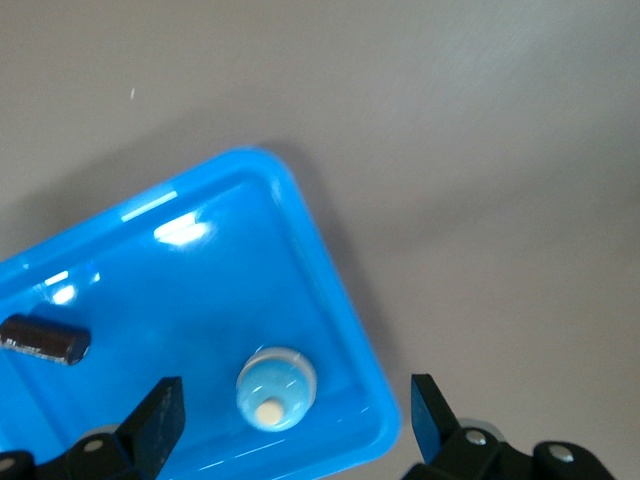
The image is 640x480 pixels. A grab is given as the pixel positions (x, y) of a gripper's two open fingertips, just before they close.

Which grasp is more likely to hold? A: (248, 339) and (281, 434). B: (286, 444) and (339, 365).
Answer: A

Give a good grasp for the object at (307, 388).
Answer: [[228, 368], [327, 399]]

